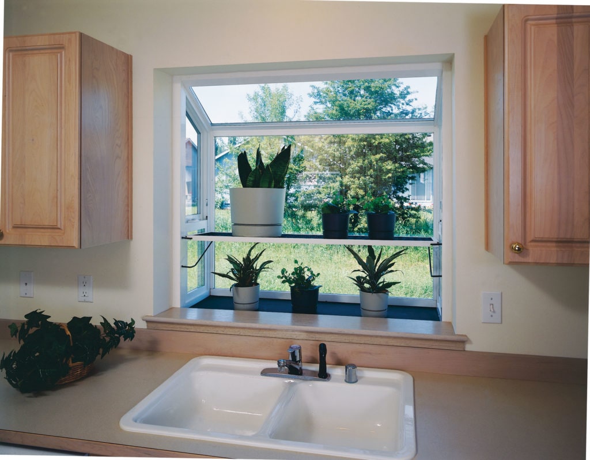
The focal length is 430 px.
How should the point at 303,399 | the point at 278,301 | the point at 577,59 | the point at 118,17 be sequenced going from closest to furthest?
1. the point at 577,59
2. the point at 303,399
3. the point at 118,17
4. the point at 278,301

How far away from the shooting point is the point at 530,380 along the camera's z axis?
142 centimetres

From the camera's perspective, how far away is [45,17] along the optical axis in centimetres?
173

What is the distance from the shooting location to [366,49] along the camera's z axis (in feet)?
4.91

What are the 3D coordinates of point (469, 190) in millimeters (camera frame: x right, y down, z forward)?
(591, -134, 1459)

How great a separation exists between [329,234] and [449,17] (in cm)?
88

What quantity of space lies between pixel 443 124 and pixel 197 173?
1.13 metres

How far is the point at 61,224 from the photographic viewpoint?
1.42 metres

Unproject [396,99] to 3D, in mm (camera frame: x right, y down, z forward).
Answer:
(426, -550, 1812)

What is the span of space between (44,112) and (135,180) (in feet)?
1.26

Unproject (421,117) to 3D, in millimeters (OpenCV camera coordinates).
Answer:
(538, -476, 1830)

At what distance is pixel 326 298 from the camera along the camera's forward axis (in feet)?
6.56

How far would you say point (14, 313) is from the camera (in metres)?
1.83

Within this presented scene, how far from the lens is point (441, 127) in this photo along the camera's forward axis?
5.77 ft

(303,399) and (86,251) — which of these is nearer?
(303,399)

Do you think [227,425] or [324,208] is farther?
[324,208]

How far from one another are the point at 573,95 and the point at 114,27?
1588mm

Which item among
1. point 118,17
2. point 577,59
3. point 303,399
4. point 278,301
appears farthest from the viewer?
point 278,301

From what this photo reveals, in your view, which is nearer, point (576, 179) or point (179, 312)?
point (576, 179)

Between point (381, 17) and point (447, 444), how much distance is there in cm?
132

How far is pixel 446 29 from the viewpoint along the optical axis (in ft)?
4.75

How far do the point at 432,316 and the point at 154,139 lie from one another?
1315 millimetres

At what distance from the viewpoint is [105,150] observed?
154cm
